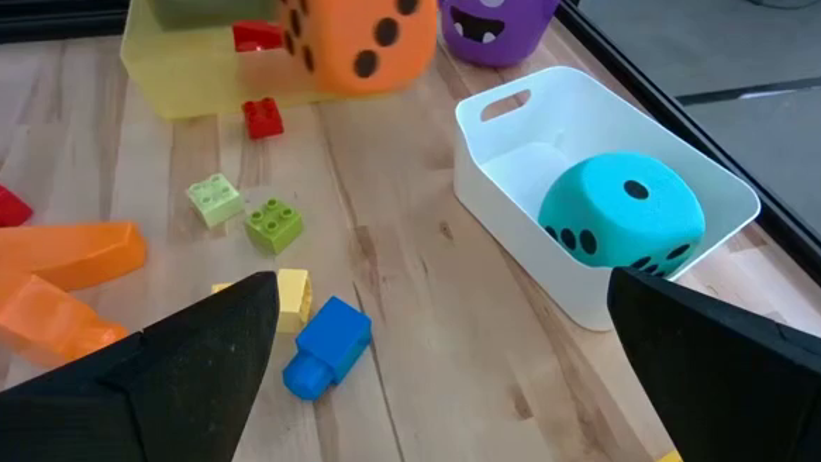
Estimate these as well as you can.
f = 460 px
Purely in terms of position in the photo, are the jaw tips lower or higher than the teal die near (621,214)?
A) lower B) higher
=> A
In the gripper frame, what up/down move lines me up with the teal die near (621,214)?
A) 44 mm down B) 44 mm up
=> A
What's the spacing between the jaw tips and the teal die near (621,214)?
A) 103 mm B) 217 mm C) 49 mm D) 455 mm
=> B
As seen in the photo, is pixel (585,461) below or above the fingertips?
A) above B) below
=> B
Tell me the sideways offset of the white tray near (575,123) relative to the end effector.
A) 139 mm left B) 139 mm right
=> B
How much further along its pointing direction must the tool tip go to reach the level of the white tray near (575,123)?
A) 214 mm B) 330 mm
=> B
